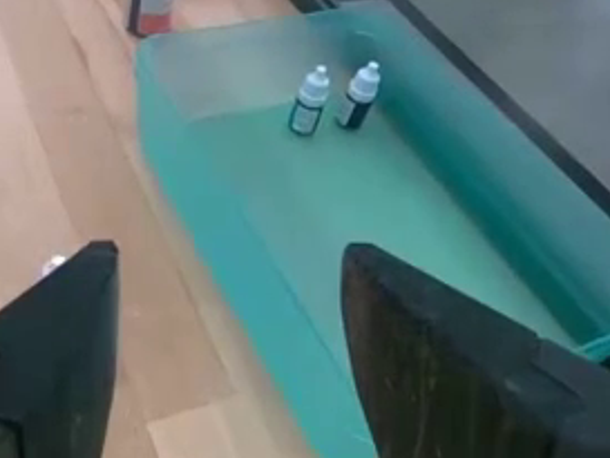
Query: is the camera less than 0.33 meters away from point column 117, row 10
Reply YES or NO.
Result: NO.
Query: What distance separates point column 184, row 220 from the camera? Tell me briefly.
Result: Point column 184, row 220 sits about 0.408 meters away.
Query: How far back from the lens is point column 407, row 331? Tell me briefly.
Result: Depth: 0.088 meters.
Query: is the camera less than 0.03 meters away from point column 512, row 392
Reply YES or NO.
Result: NO.
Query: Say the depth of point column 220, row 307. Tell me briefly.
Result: 0.384 meters or so.
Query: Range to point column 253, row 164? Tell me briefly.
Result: Point column 253, row 164 sits about 0.460 meters away.
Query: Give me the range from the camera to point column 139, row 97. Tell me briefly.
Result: 0.413 meters from the camera.
